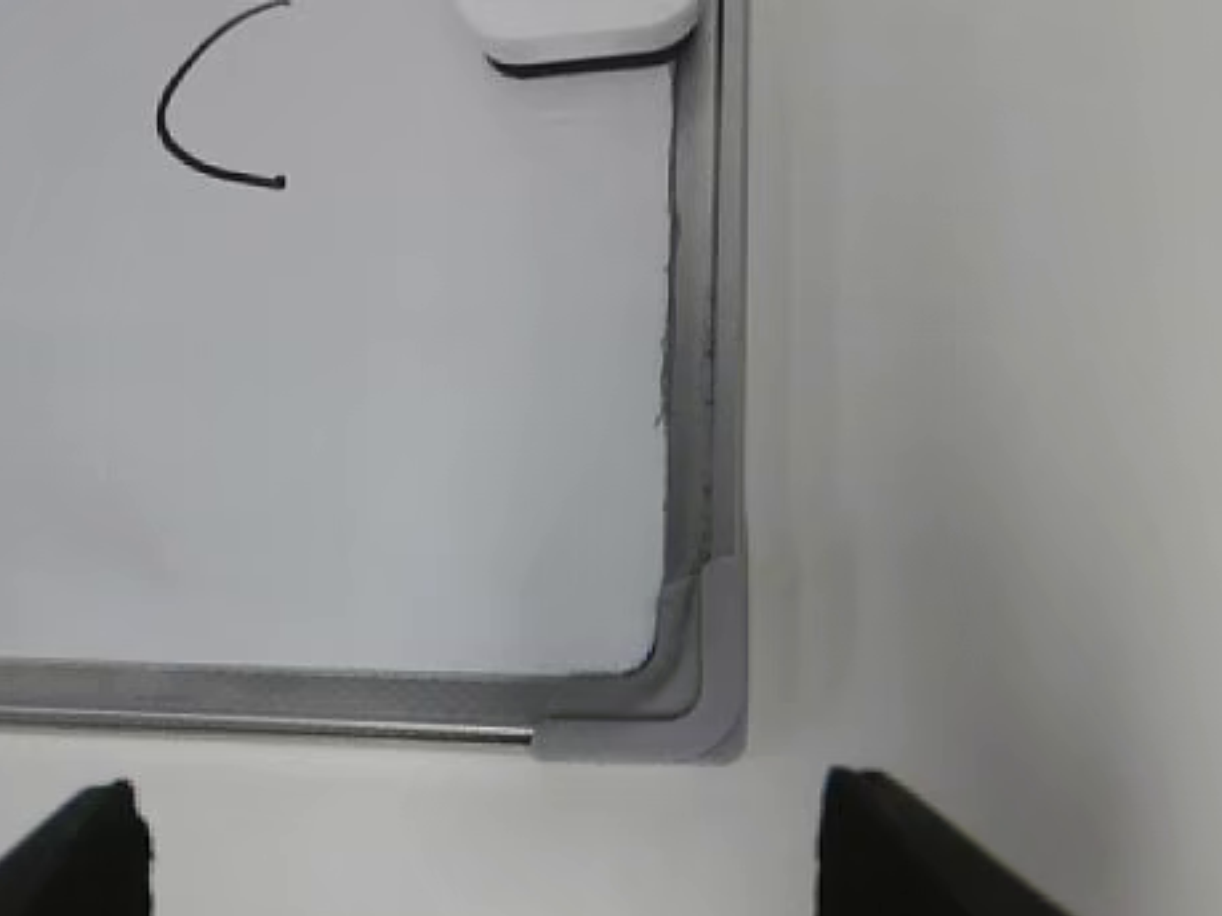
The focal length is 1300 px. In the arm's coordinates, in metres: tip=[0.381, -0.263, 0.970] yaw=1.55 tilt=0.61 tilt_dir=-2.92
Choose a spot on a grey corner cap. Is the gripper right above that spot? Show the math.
Grey corner cap: at (704, 730)
Going straight down, the gripper lands at: (595, 827)
Offset right in the picture ~ 0.027 m
Offset up in the picture ~ 0.022 m
Picture right, in the arm's axes = (cos(yaw), sin(yaw)) = (cos(1.55), sin(1.55)) = (0.021, 1.000)
Picture up, in the arm's axes = (-sin(yaw), cos(yaw)) = (-1.000, 0.021)
Move = offset right * picture right + offset up * picture up = 0.027 * (0.021, 1.000) + 0.022 * (-1.000, 0.021) = (-0.021, 0.027) m
New position = tip + move = (0.381, -0.263) + (-0.021, 0.027) = (0.360, -0.236) m
Distance to move = sqrt((-0.021)**2 + 0.027**2) = 0.034 m
Lined up (within 0.02 m)? 0.034 >= 0.02, so no
